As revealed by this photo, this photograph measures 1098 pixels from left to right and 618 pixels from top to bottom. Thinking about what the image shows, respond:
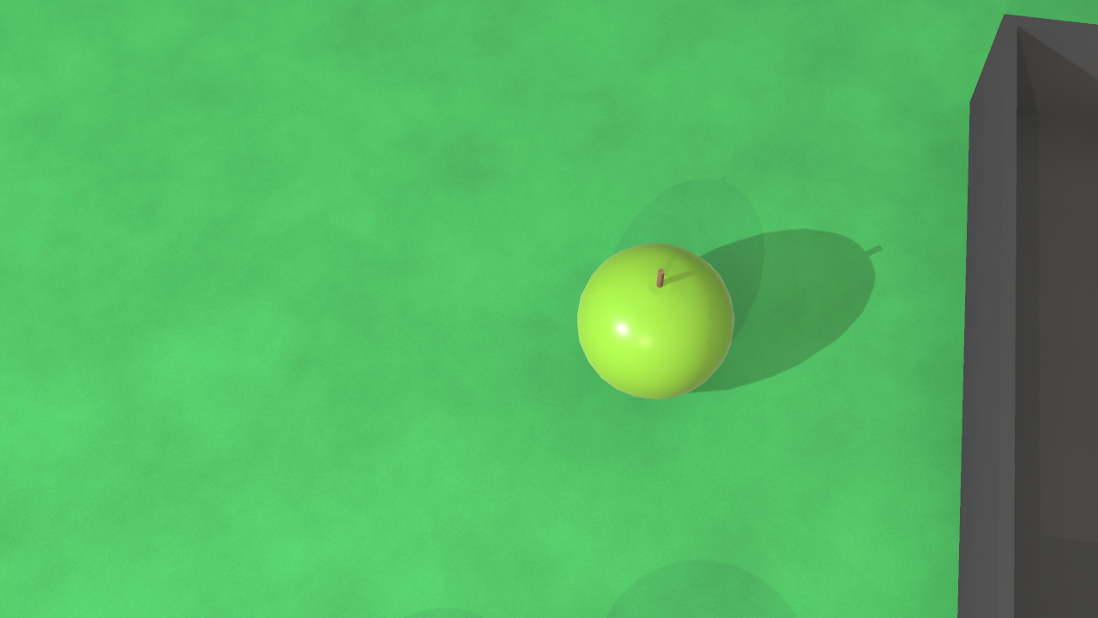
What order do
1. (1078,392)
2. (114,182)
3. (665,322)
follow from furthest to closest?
(114,182) → (1078,392) → (665,322)

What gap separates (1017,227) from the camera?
0.659 meters

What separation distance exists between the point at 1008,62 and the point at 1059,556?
20.2 centimetres

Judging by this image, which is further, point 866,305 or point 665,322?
point 866,305

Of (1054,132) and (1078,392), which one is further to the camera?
(1054,132)

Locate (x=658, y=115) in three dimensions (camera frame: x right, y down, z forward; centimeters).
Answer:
(5.0, -8.8, 69.2)

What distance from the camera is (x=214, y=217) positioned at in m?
0.667

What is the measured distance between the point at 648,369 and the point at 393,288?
0.417 feet

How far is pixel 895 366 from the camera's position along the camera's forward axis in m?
0.630

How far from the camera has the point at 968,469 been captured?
0.592m

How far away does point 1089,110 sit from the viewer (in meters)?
0.679

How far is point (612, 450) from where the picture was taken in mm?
612

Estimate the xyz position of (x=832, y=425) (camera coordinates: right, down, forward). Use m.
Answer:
(0.115, 0.047, 0.617)

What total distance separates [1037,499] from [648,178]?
21.3cm

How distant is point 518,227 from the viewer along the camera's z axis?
2.176 ft

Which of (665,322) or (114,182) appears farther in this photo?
(114,182)

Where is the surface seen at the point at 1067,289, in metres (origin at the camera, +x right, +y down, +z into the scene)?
(0.219, -0.008, 0.643)

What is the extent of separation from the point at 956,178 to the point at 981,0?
105 millimetres

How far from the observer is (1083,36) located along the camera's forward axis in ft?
2.094

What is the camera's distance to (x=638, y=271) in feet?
1.926

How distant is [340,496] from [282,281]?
0.103 metres

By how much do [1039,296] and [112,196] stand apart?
402mm

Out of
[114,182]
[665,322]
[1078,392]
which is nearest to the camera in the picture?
[665,322]
